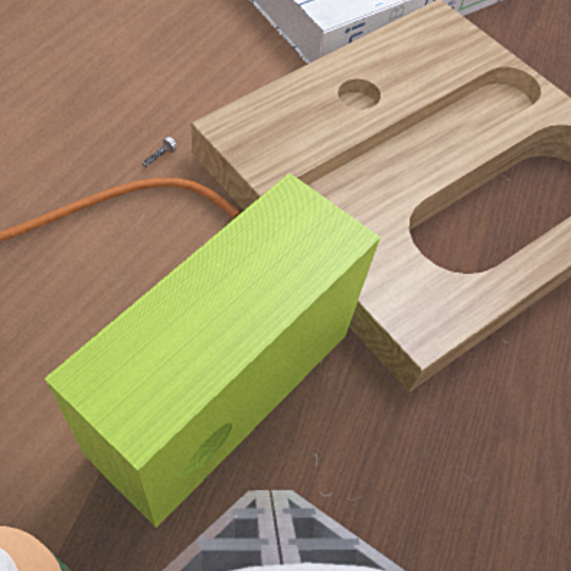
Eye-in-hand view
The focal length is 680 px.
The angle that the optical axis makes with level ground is 57 deg.
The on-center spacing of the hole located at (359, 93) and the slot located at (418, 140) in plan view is 0.05 metres.
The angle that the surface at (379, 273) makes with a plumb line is 90 deg.
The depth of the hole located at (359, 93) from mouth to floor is 0.01 metres.
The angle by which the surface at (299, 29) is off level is 90 deg.
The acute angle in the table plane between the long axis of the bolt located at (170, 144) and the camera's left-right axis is 50 deg.
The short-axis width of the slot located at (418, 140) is 0.04 metres.
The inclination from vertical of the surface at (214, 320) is 90 deg.
